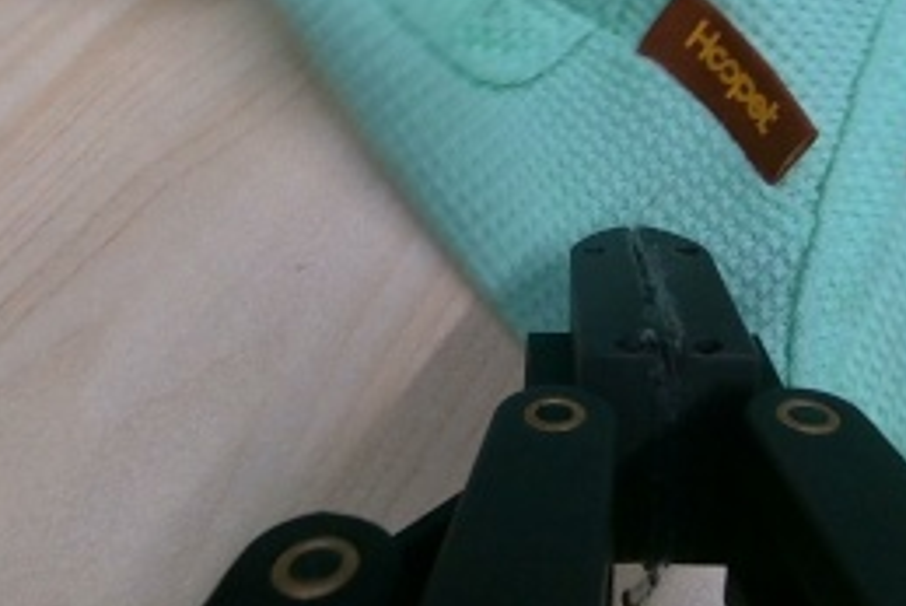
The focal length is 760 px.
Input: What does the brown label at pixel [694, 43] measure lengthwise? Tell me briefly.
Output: Looks like 2.6 centimetres.
